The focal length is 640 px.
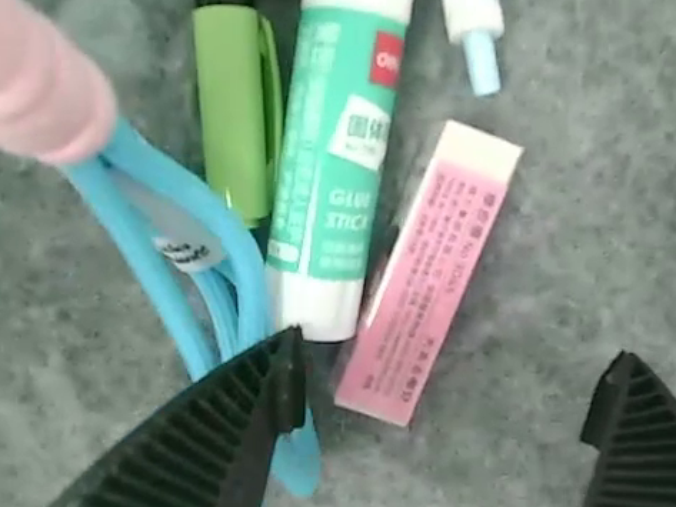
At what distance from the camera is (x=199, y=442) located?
0.099 metres

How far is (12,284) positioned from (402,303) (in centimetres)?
8.2

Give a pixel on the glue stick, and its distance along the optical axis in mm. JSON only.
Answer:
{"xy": [343, 120], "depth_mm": 121}

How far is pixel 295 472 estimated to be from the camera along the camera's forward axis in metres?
0.140

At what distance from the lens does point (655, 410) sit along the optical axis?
0.337ft

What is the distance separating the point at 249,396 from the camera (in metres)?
0.110

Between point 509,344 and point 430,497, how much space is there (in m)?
0.040

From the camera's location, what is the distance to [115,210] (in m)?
0.110

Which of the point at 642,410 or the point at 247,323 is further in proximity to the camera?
the point at 247,323

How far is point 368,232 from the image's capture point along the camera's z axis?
0.424ft

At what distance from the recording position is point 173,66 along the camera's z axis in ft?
0.429

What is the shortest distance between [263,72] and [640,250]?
0.295 feet

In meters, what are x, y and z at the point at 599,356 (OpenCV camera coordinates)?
(0.059, 0.023, 0.144)

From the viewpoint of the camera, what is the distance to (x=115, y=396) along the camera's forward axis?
0.142 metres

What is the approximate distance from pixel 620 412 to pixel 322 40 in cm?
8.3

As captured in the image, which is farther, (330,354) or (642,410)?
(330,354)

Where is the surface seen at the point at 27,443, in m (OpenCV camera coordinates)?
(-0.068, 0.042, 0.143)

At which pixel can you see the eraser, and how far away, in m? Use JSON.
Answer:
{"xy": [429, 270], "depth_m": 0.132}
